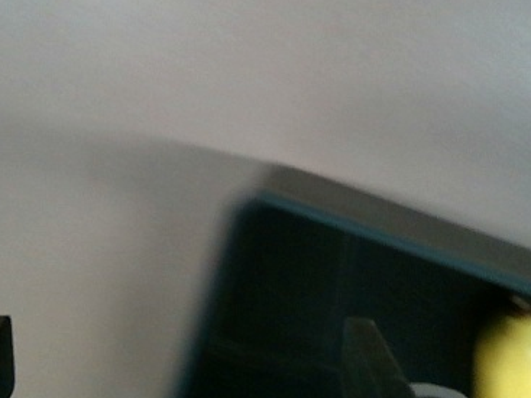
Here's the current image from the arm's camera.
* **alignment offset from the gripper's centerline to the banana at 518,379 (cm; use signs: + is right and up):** 16.6, -7.2
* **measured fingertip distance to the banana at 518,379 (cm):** 21.3
